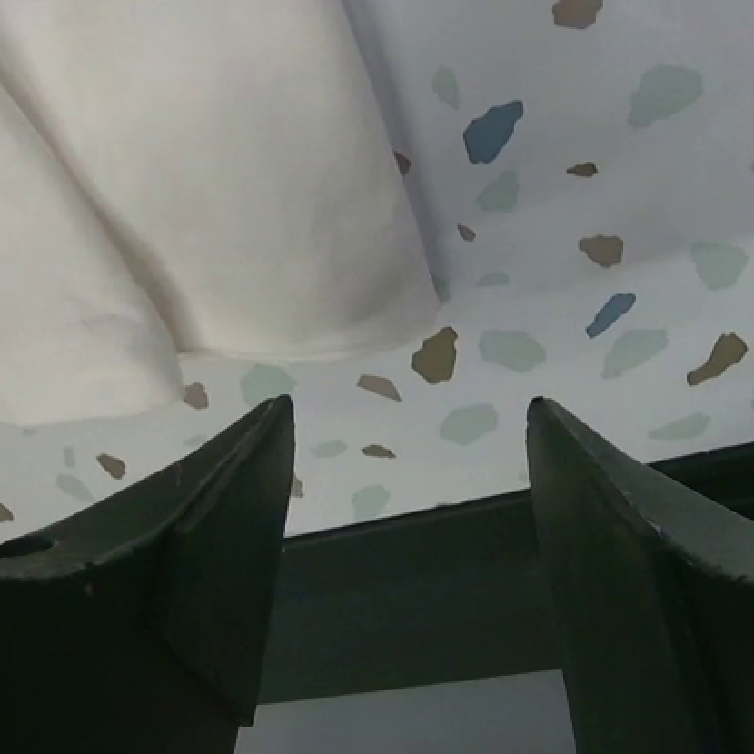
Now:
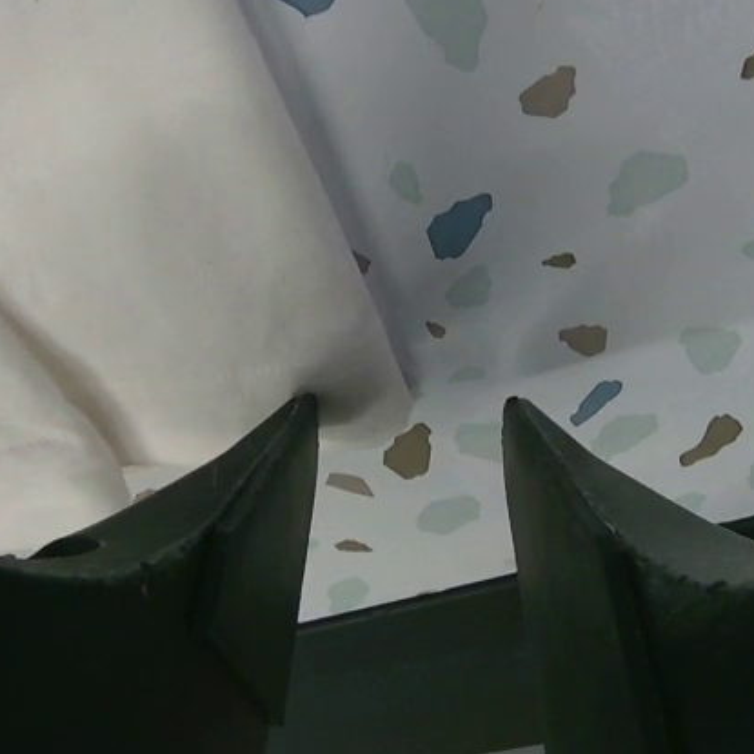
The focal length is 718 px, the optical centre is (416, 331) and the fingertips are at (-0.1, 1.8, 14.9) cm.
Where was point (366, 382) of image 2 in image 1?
[399, 282]
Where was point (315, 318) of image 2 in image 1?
[356, 218]
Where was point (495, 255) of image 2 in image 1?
[523, 161]
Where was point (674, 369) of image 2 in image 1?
[685, 284]
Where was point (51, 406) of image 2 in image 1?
[120, 282]
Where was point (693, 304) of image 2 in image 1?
[703, 220]
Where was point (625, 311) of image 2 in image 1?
[641, 223]
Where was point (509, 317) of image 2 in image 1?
[534, 223]
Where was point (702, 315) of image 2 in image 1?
[712, 231]
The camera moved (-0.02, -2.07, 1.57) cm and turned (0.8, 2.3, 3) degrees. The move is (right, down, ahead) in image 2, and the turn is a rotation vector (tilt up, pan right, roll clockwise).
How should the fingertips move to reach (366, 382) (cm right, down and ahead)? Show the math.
In image 1: (399, 282)
Lens distortion: small
With the camera's turn undone = (399, 282) rotated by (-0.8, -2.3, -3) degrees = (368, 294)
Parallax in y = 294 - 382 = -88 px
Pixels from centre = 294 - 331 = -37 px
Depth = (focal length * move down - pixels from centre * move ahead) / parallax = (718 * (-2.07) - (-37) * 1.57) / (-88) = (-1486.26 - (-58.09)) / (-88) = -1428.17 / (-88) = 16.2 cm
Right of the camera = (x - centre x) * depth / focal length = (366 - 416) * 16.2 / 718 = -1.1 cm
Down from the camera = (y - centre y) * depth / focal length = (382 - 331) * 16.2 / 718 = 1.2 cm
Offset = (right, down, depth) - fingertips = (-1.1, 1.2, 16.2) - (-0.1, 1.8, 14.9) = (-1.0, -0.6, 1.3) cm
Between the fingers? maybe
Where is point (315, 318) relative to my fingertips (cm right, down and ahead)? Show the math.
In image 1: (356, 218)
Lens distortion: small
With the camera's turn undone = (356, 218) rotated by (-0.8, -2.3, -3) degrees = (321, 232)
Parallax in y = 232 - 318 = -86 px
Pixels from centre = 232 - 331 = -99 px
Depth = (focal length * move down - pixels from centre * move ahead) / parallax = (718 * (-2.07) - (-99) * 1.57) / (-86) = (-1486.26 - (-155.43)) / (-86) = -1330.83 / (-86) = 15.5 cm
Right of the camera = (x - centre x) * depth / focal length = (315 - 416) * 15.5 / 718 = -2.2 cm
Down from the camera = (y - centre y) * depth / focal length = (318 - 331) * 15.5 / 718 = -0.3 cm
Offset = (right, down, depth) - fingertips = (-2.2, -0.3, 15.5) - (-0.1, 1.8, 14.9) = (-2.1, -2.1, 0.6) cm
Between the fingers? no
